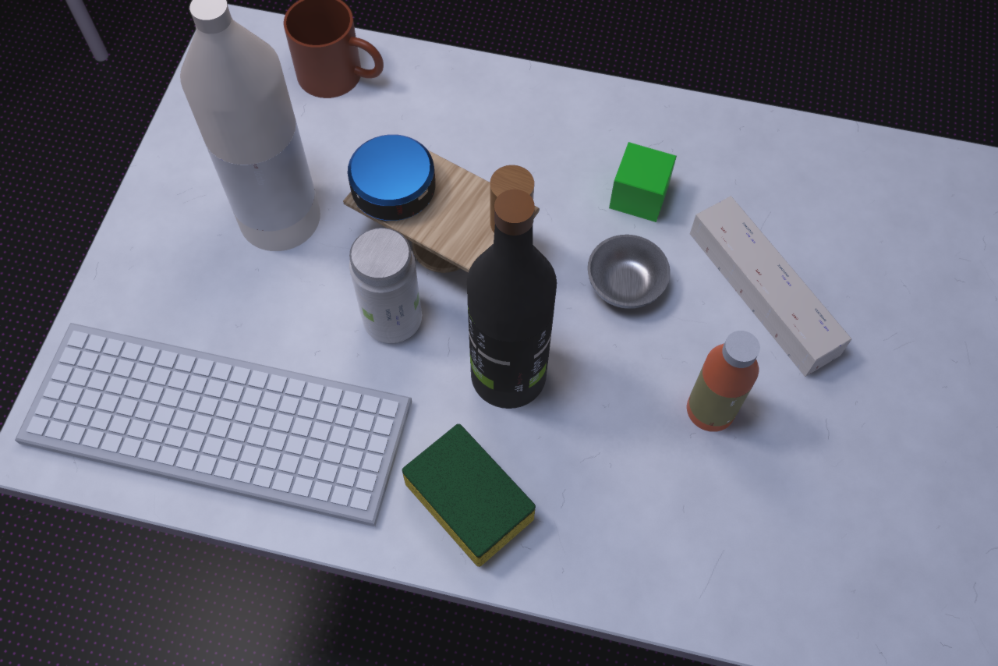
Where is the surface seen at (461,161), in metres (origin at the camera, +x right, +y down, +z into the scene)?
(-0.042, -0.191, 1.142)

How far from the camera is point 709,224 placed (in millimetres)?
1059

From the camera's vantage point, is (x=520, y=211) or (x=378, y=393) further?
(x=378, y=393)

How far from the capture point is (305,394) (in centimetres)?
99.6

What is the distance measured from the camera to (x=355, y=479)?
3.151 feet

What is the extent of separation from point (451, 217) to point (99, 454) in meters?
0.406

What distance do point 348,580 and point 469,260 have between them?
81.5cm

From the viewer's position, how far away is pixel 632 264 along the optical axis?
1.078 meters

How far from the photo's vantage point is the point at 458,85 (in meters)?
1.190

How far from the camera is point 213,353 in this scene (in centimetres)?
103.3

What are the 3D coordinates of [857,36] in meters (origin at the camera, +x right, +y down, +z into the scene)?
(0.752, -0.623, 2.143)

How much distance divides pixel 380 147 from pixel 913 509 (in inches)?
24.40

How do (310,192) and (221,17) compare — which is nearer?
(221,17)

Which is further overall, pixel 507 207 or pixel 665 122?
pixel 665 122

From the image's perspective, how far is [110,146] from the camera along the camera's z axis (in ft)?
6.575

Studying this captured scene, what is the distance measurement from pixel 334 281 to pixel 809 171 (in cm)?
53.9

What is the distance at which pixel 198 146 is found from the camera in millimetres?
1149
